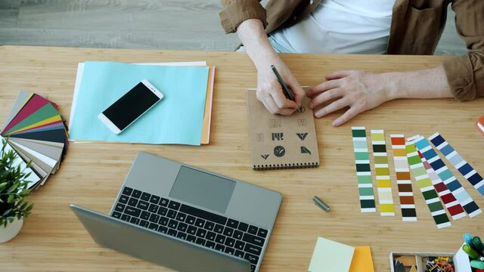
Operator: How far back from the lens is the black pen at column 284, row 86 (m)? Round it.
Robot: 1.67 meters
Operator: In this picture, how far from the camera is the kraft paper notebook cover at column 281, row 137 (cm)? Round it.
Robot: 166 centimeters
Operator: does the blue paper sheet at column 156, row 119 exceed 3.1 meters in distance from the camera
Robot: No
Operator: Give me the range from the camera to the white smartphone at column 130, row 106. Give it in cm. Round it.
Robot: 168 centimeters
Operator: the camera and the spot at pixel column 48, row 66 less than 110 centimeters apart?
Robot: No
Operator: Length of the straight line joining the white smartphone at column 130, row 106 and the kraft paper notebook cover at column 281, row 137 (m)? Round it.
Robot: 0.36 meters
